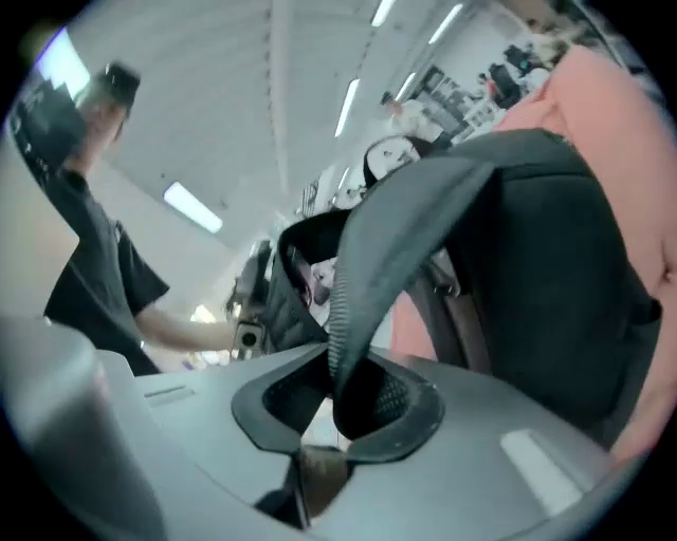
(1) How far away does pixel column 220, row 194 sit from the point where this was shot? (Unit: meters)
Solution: 2.190 m or so.
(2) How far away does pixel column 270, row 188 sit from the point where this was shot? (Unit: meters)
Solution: 3.254 m or so.
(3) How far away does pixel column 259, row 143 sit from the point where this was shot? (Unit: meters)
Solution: 2.003 m or so.
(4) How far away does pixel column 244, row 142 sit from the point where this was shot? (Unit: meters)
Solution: 1.770 m or so.
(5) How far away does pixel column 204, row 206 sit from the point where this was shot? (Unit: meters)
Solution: 1.943 m or so.
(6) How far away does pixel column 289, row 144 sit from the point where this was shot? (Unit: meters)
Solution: 2.552 m or so.
